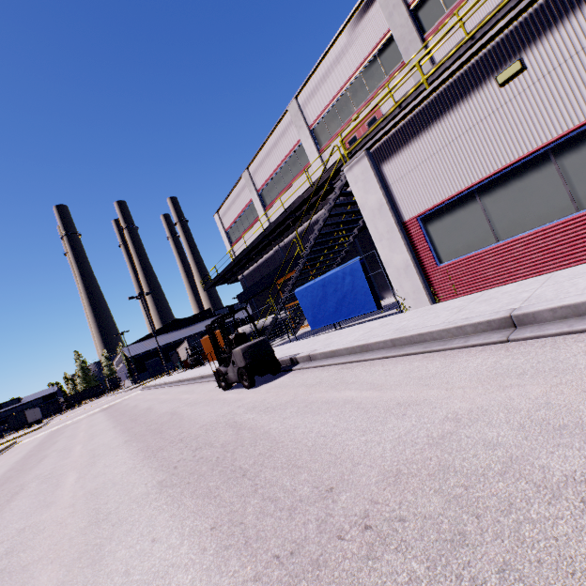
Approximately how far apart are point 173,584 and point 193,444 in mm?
3300

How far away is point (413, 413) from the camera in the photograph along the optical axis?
316cm

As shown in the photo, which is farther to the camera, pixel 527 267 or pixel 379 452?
pixel 527 267

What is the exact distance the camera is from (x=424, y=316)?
689cm

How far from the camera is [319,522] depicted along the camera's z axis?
84.1 inches

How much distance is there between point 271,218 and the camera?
26574 millimetres

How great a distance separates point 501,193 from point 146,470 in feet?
29.9

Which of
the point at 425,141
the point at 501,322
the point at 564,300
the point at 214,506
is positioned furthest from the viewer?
the point at 425,141

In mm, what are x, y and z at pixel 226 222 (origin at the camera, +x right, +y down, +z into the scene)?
(-7189, -7719, 32808)

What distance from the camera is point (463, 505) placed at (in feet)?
5.87

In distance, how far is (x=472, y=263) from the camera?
767 centimetres

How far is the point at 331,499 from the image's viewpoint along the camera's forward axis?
2.33 meters

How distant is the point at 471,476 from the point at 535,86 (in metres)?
7.55

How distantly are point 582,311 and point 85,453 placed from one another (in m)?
11.7

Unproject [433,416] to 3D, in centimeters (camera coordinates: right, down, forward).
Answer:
(139, 122, 294)

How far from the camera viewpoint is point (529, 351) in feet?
11.5

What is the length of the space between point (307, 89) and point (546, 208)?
60.5 feet

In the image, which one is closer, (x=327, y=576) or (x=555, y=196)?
(x=327, y=576)

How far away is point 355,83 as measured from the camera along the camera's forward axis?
17.4 meters

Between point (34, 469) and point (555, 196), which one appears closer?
point (555, 196)

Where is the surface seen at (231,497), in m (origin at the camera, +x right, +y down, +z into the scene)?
(-0.61, 2.03, 2.98)

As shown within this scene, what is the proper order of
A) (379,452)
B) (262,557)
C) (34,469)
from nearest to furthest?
(262,557) → (379,452) → (34,469)

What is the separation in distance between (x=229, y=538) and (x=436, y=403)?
2.32m
